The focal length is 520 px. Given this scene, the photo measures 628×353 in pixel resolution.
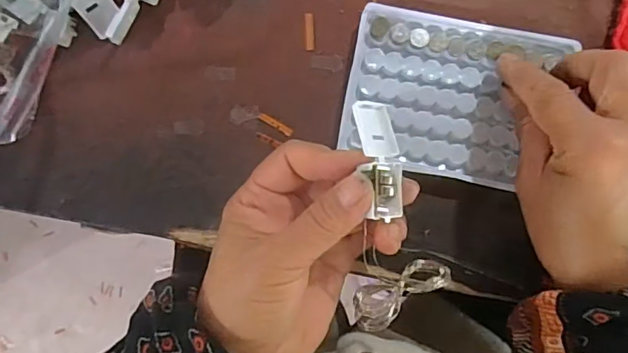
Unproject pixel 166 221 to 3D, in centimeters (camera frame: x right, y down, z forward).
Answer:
(-8.7, 2.7, 30.9)

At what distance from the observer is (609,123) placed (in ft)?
0.78

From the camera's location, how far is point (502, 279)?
308 mm

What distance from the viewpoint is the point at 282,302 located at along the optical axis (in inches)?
9.32

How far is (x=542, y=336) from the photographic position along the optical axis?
26.5cm

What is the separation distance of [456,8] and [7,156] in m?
0.28

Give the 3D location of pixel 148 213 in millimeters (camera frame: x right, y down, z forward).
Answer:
(-99, 22, 310)

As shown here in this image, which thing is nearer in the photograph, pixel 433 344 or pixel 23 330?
pixel 433 344

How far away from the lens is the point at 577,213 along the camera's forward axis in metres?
0.25

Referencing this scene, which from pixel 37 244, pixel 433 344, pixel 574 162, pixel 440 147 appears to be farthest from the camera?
pixel 37 244

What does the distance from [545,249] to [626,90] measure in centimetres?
8.6

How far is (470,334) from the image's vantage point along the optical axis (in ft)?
1.47

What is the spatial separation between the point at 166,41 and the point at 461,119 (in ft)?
0.60

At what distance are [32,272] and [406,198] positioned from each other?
3.242 ft

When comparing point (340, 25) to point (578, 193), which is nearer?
point (578, 193)

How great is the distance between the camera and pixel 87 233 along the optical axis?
1.03m

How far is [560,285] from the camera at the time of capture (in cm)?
26.7

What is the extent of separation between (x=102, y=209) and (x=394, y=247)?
0.18m

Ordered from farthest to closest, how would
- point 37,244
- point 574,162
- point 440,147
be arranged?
point 37,244 > point 440,147 > point 574,162

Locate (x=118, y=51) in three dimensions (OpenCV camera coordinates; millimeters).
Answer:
(-117, -75, 312)

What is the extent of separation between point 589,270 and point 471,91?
119 mm

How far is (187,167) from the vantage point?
0.31 meters

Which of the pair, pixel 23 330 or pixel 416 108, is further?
pixel 23 330
